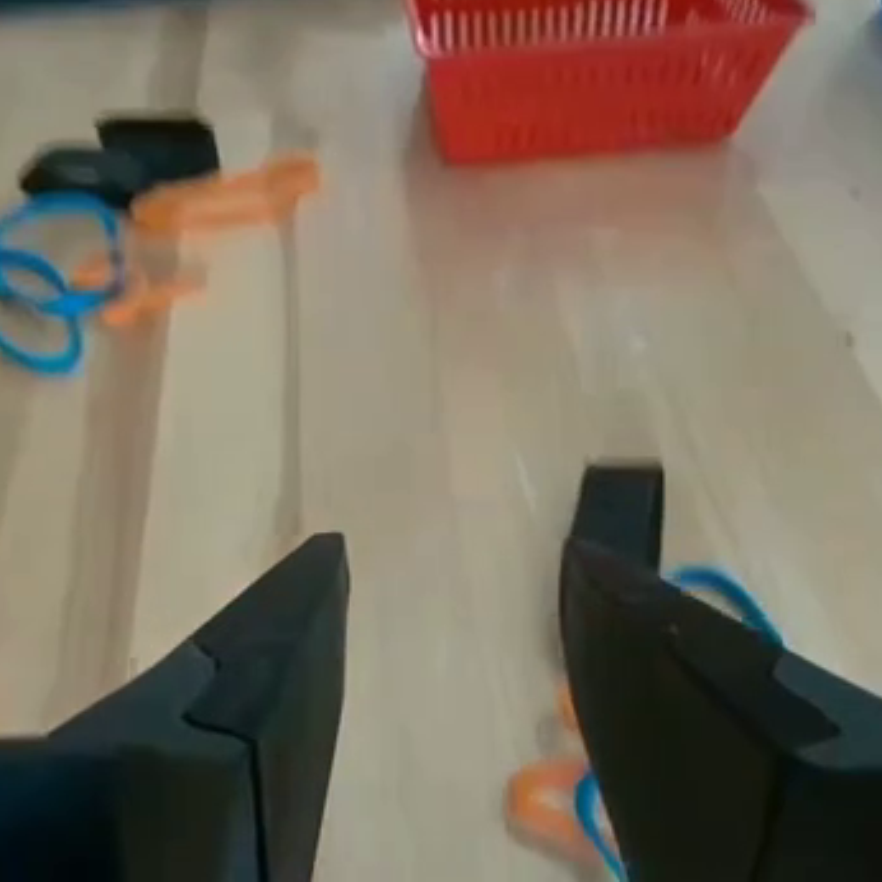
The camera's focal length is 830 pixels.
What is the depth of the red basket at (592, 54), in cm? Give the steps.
Physical span ≈ 14.0 cm
Edge pixels: (424, 65), (776, 65)
Span in the image = 776 − 424 = 352 px
Distance = focal length × physical span ÷ span in the image = 830 × 14.0 ÷ 352 = 33.0 cm
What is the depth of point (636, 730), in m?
0.081
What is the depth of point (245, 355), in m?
0.292
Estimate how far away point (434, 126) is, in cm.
34.7
